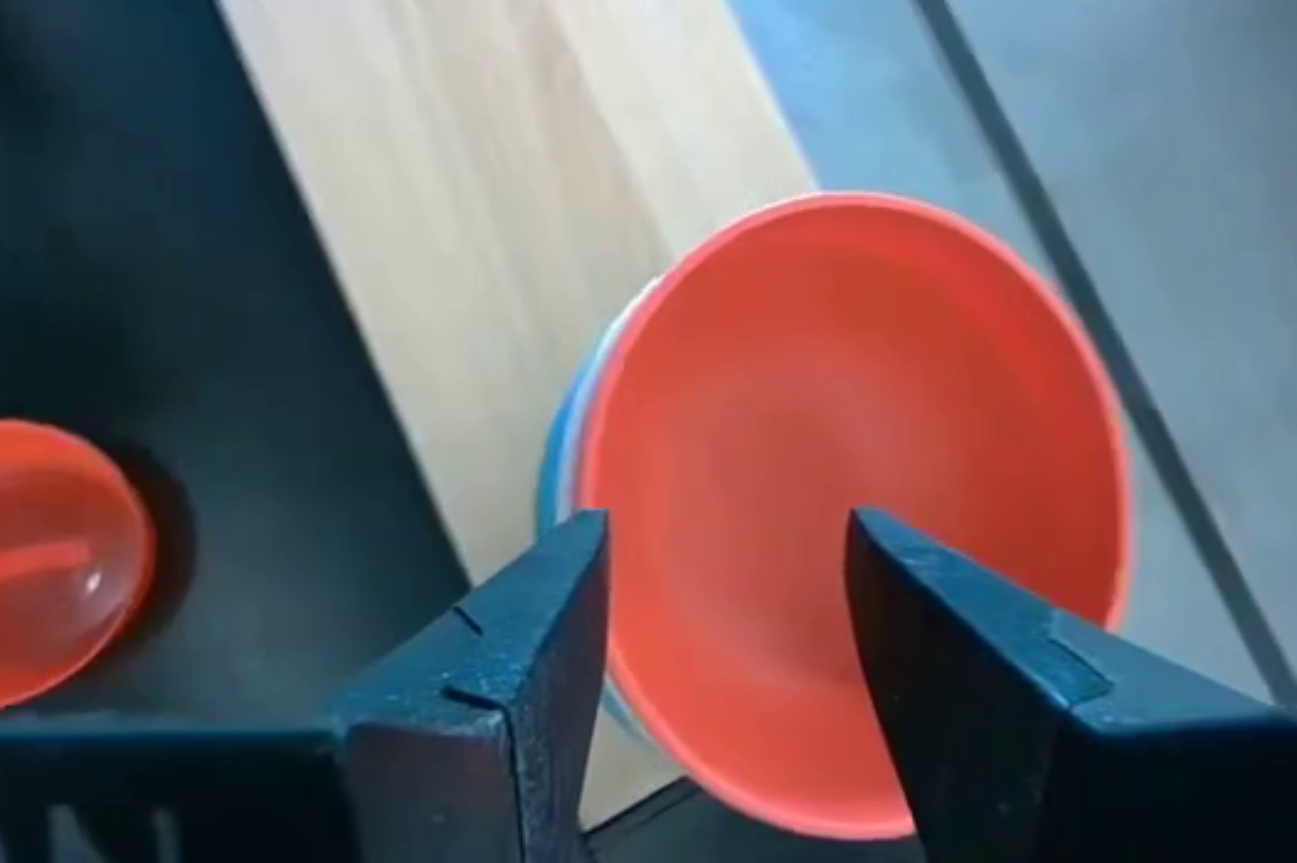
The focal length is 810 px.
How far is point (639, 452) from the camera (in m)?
0.223
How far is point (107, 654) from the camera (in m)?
0.375
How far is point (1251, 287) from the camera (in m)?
1.744
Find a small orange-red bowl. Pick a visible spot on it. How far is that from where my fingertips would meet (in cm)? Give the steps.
Where the fingertips would meet: at (753, 558), depth ≈ 10.9 cm
Small orange-red bowl: at (20, 538), depth ≈ 37.4 cm
Ahead = object depth - fingertip depth = 37.4 - 10.9 = 26.5 cm
Right of the fingertips ≈ -31.8 cm
Down from the fingertips ≈ 3.7 cm
Distance = sqrt(ahead^2 + right^2 + down^2) = sqrt(26.5^2 + (-31.8)^2 + 3.7^2) = 41.6 cm
